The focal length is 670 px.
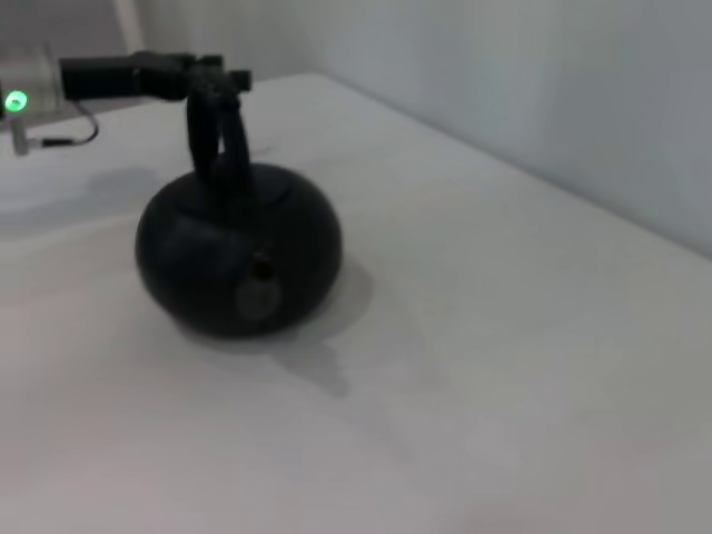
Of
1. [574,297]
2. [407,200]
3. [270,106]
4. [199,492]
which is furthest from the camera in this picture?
[270,106]

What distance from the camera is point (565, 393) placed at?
373 millimetres

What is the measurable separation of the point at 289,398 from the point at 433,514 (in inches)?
4.21

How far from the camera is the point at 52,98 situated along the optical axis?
45.9cm

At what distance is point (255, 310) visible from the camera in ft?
1.214

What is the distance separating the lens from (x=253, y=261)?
33.4 centimetres

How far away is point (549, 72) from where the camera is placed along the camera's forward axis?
0.535 metres

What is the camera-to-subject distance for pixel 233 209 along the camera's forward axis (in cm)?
37.8

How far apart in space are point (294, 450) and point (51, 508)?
117 millimetres

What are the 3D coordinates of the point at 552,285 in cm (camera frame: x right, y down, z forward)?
(12.8, 1.1, 45.7)

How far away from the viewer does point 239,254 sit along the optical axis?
372 millimetres

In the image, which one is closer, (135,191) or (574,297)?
(574,297)

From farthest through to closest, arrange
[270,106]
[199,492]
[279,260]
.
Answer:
[270,106] → [279,260] → [199,492]

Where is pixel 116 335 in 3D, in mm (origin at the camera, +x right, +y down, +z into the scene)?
(-158, 43, 434)

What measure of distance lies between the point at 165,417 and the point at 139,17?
3.073 feet

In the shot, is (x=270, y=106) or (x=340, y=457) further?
(x=270, y=106)

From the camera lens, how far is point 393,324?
430 millimetres

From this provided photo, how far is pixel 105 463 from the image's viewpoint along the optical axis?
346mm

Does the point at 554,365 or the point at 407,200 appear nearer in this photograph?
the point at 554,365

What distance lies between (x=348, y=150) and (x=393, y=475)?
0.396m

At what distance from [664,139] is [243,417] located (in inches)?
13.27

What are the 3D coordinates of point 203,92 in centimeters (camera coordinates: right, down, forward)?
(-8.7, -9.6, 36.8)

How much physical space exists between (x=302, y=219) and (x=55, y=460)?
0.183 meters
